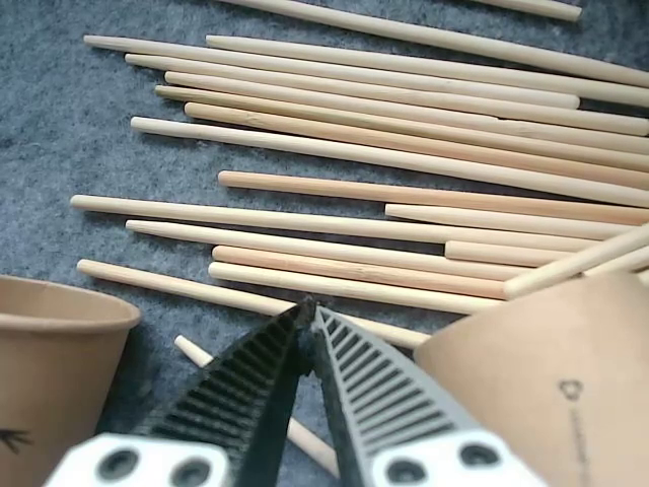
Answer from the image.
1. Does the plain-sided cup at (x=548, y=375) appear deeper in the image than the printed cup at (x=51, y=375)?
Nope.
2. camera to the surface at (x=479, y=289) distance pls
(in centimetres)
14cm.
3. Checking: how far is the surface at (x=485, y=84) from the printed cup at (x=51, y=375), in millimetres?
156mm.
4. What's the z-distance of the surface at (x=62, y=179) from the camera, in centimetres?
18cm.
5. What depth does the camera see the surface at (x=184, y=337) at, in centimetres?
16cm.
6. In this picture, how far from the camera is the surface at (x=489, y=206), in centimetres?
15cm.
